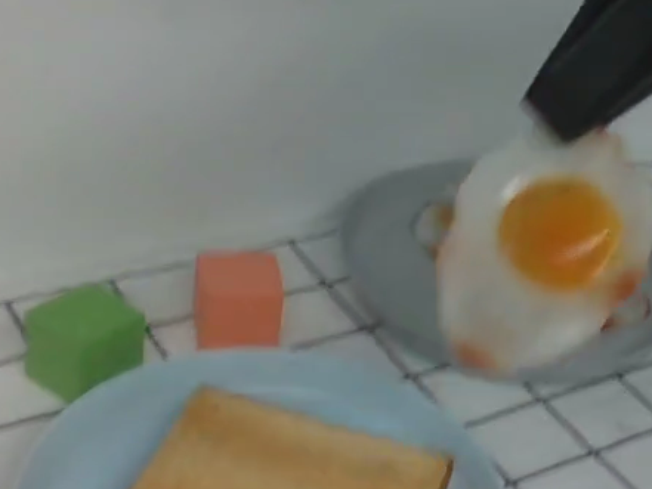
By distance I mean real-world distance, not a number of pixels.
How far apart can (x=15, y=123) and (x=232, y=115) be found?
4.10 inches

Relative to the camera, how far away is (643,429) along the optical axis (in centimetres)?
63.4

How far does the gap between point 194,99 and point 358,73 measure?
8.9cm

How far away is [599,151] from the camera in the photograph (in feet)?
1.483

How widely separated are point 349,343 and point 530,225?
8.75 inches

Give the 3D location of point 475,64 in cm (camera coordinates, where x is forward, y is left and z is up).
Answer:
(71.6, -8.0, 9.8)

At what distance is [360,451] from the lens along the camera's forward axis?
53.1 centimetres

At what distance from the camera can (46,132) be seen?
0.610 m

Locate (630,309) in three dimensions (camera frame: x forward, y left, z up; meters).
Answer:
(0.693, -0.160, -0.035)

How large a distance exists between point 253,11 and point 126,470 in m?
0.217

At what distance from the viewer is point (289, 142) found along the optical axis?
2.237 feet

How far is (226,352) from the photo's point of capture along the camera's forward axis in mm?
589

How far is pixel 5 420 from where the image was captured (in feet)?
1.876

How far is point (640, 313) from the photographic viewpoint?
69.0cm

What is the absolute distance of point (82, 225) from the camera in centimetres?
64.7

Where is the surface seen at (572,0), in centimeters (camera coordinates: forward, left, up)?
(72.5, -13.6, 13.5)

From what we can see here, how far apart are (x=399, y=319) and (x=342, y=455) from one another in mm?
145
